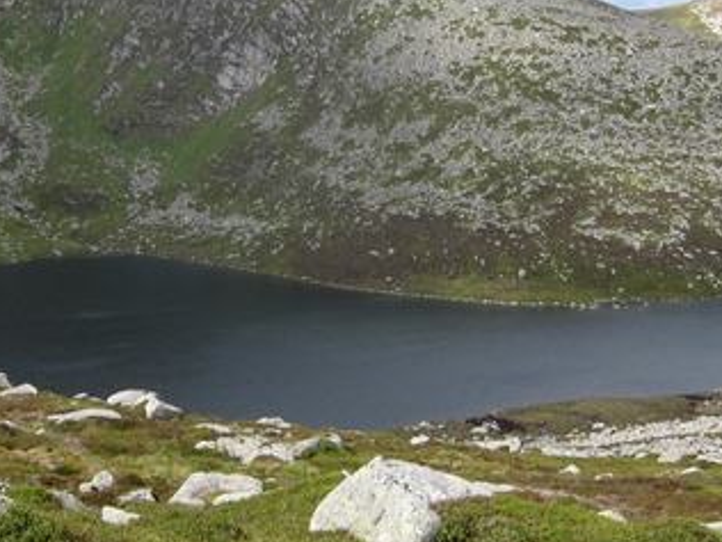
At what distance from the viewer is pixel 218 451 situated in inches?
1960

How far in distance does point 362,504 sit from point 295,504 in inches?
179

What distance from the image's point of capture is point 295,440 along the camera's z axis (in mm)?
58834

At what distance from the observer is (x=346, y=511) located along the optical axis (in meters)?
24.9

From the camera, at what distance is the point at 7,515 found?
25089 mm

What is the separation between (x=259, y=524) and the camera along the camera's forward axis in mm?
27642

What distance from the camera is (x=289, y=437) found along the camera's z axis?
6090 centimetres

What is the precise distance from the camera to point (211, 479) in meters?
37.6

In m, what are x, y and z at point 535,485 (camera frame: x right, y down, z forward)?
(6.82, 8.52, 43.09)

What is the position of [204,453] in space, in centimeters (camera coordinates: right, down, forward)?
(-782, 878, 4911)

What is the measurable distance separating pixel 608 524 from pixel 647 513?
12875 mm

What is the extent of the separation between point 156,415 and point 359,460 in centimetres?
1814

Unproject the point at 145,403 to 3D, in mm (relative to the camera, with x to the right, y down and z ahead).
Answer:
(-14123, 8476, 64084)

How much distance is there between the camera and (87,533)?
25.2 m

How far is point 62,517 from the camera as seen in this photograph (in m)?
25.9
